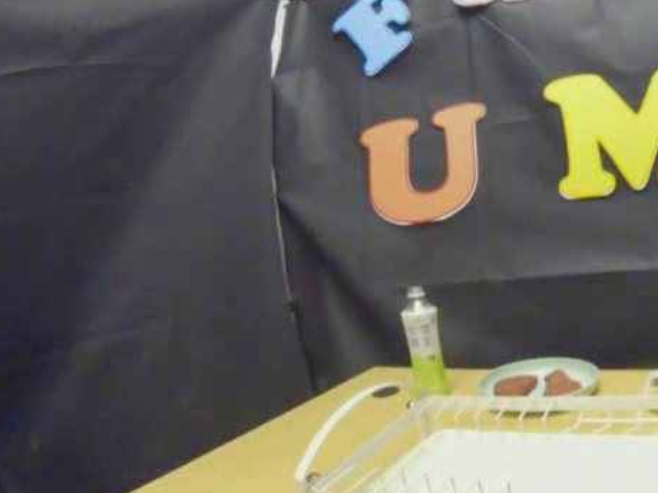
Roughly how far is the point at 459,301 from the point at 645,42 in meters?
0.792

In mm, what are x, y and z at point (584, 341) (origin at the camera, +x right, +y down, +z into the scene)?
(490, 207, 777)

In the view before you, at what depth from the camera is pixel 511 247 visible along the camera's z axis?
2.940ft

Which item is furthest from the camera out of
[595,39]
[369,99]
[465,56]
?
[369,99]

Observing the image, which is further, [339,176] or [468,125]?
[339,176]

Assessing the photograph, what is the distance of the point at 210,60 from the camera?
1069 mm

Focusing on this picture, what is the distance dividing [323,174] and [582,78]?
652 millimetres

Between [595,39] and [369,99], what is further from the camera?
[369,99]

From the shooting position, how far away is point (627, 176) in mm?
755

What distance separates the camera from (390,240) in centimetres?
107.7

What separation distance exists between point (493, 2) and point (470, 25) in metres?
0.098

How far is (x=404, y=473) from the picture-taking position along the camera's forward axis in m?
0.451

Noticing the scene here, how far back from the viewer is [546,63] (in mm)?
877

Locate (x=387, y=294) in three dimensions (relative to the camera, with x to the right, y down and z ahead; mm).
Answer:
(138, 129, 1071)

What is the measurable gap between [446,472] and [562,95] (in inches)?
33.91

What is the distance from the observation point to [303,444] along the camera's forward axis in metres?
0.630

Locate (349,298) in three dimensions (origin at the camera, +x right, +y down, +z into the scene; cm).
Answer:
(5.0, 14.5, 113.0)

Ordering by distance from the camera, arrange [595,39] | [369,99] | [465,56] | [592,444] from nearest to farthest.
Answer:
[592,444], [595,39], [465,56], [369,99]

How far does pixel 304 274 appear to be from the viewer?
118.0 cm

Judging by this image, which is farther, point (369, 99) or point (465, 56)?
point (369, 99)

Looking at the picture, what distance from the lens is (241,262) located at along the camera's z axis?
109.8 centimetres

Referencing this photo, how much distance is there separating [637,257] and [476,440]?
532 millimetres

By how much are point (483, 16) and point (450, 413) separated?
3.383 feet
